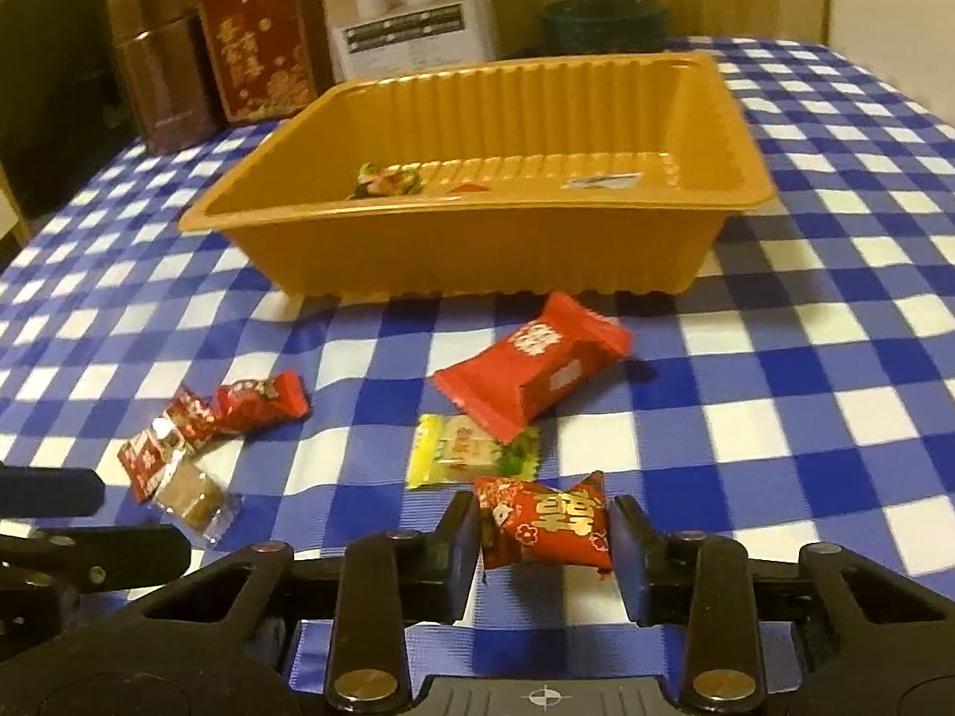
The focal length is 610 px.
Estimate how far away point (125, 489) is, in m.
0.22
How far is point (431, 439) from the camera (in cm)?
22.5
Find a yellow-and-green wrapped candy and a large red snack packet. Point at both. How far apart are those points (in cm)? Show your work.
Yellow-and-green wrapped candy: pixel (468, 451), depth ~ 21.0 cm
Large red snack packet: pixel (534, 364), depth ~ 21.9 cm
Offset in the image plane ~ 3.8 cm
Depth offset = 21.9 - 21.0 = 0.9 cm
Distance = sqrt(offset in the image plane**2 + depth offset**2) = sqrt(3.8**2 + 0.9**2) = 3.9 cm
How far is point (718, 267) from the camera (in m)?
0.30
